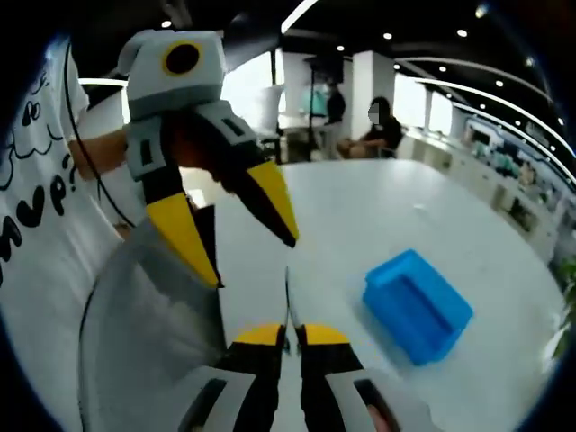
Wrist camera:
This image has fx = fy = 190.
Along the viewing direction, how far away is the point at (266, 302)? Roughly is fine. 284mm, roughly.
Is it the point at (322, 67) or the point at (225, 292) that's farther from the camera? The point at (322, 67) is the more distant one.
How far away from the viewer does the point at (424, 264) sit? Roughly is fine. Its depth is about 265mm.
Does the point at (206, 337) sit beyond the 140mm mark from the camera? Return a boolean. true
How far off is the point at (403, 373) from whoever took this picture? Roughly is fine. The camera is 171mm from the point at (403, 373).
Distance of the point at (432, 211) from the lens? Roughly is fine. The camera is 492mm from the point at (432, 211).
